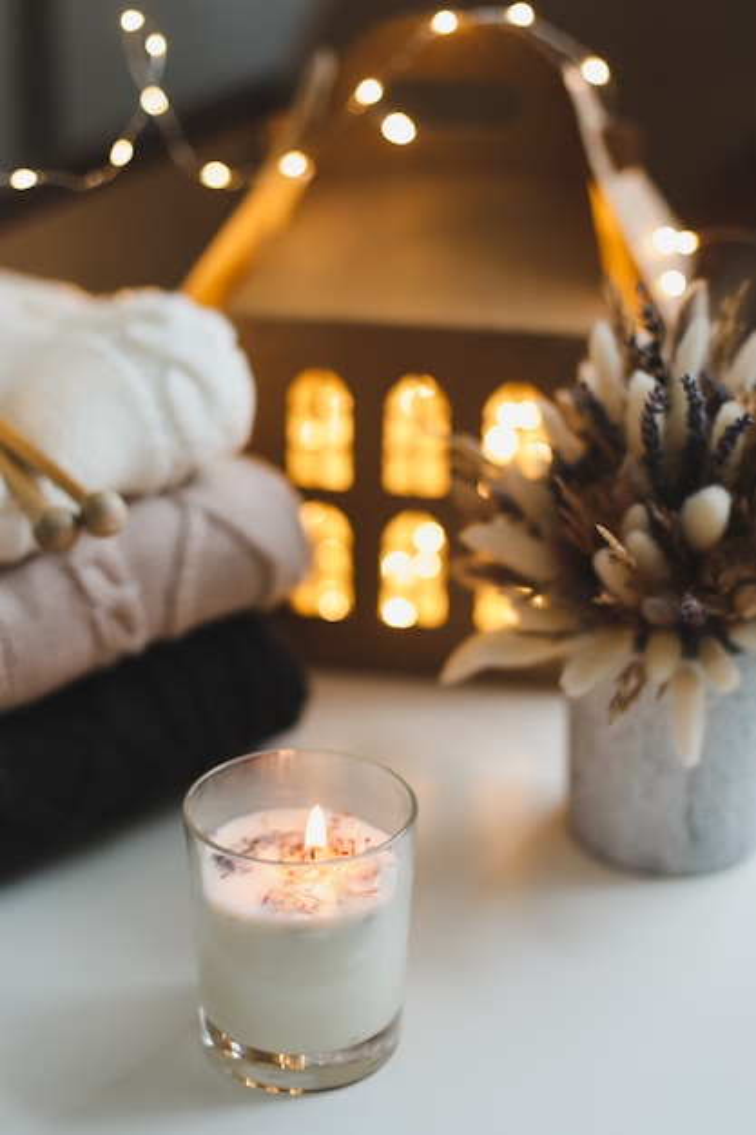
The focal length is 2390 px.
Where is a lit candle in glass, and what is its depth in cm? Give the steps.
Location: (301, 914)
Edge pixels: (298, 1092), (301, 755)
Apparent size = sqrt((301 - 298)^2 + (1092 - 755)^2) = 337 px
Physical size: about 10.0 cm
Distance = focal length * physical size / apparent size = 2390 * 10.0 / 337 = 70.9 cm
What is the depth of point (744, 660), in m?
0.78
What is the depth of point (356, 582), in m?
0.94
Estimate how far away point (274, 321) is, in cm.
91.9
